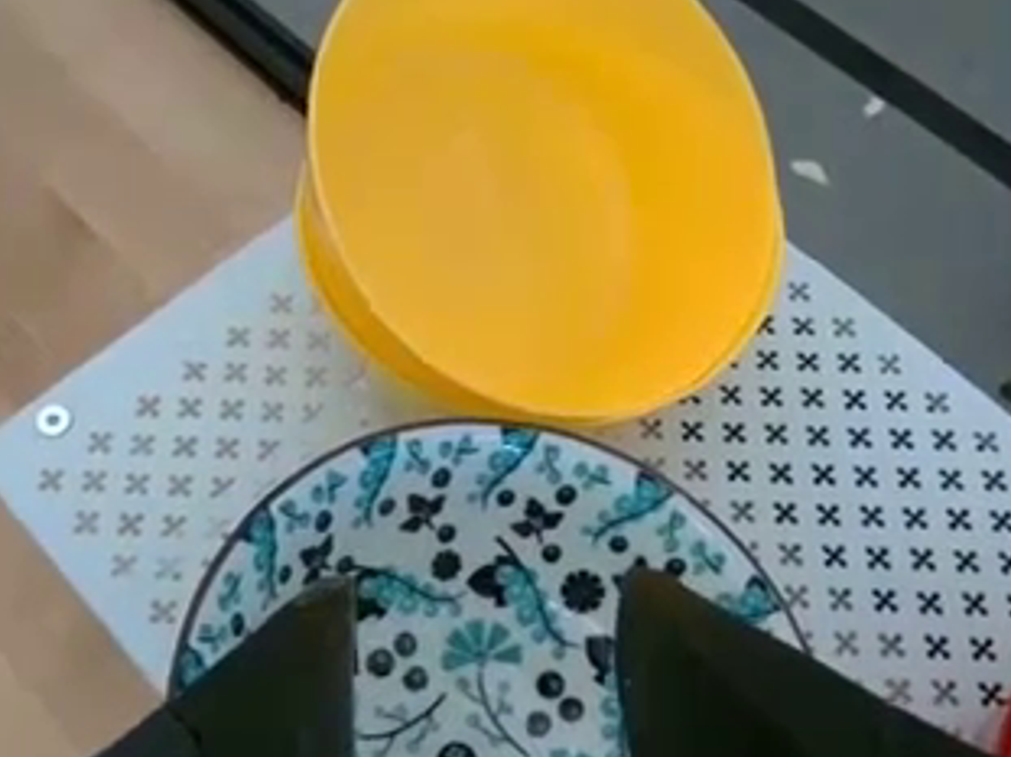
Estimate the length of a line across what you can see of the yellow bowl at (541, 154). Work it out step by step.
Physical span ≈ 11.5 cm
Edge pixels: (307, 140), (778, 194)
Apparent span = √((778 − 307)² + (194 − 140)²) = 474 px
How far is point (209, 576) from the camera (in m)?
0.189
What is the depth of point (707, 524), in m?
0.208
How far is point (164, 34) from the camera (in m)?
0.521
